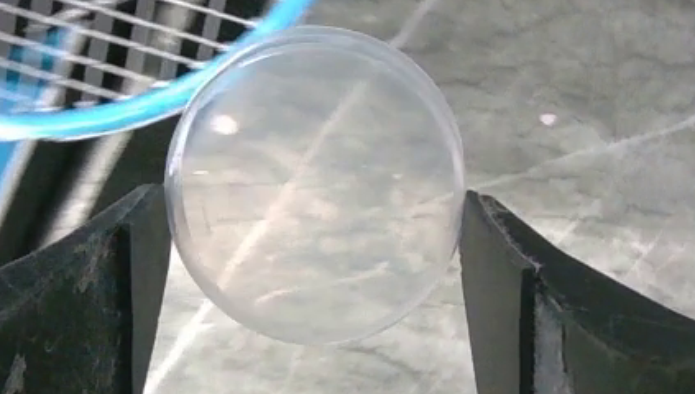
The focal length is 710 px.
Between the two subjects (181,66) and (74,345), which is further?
(181,66)

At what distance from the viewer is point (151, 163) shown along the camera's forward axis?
0.750ft

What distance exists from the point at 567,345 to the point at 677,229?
0.508 ft

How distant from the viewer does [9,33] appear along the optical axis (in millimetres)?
203

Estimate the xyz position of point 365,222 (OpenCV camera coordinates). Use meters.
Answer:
(0.004, 0.005, 0.142)

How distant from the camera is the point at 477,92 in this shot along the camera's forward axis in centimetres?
20.9

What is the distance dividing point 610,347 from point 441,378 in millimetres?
173

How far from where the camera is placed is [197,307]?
240 millimetres

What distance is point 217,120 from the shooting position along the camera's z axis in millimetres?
140

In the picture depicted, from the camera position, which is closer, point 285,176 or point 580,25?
point 285,176

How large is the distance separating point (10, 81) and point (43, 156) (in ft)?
0.092

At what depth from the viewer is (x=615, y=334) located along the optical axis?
0.074 m

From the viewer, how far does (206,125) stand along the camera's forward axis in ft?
0.459

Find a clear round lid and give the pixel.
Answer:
(316, 186)

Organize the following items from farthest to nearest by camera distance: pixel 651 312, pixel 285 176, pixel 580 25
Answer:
pixel 580 25 > pixel 285 176 > pixel 651 312

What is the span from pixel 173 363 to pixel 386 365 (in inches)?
2.85

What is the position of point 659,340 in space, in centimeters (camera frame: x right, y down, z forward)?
(3.0, 1.4, 7.0)

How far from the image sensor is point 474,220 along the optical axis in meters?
0.126
